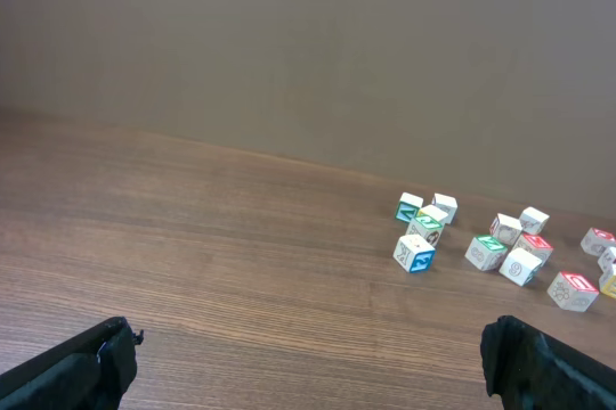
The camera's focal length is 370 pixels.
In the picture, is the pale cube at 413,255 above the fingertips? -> Yes
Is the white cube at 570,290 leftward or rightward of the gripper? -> Right
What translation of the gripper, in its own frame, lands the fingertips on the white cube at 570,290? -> Right 28.1 centimeters; down 18.8 centimeters; forward 24.9 centimeters
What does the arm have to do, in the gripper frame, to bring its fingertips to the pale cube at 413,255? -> Right 10.8 centimeters; down 15.3 centimeters; forward 26.7 centimeters
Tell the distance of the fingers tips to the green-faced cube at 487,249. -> 39.9 centimeters
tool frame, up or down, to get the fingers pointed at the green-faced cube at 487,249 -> Down
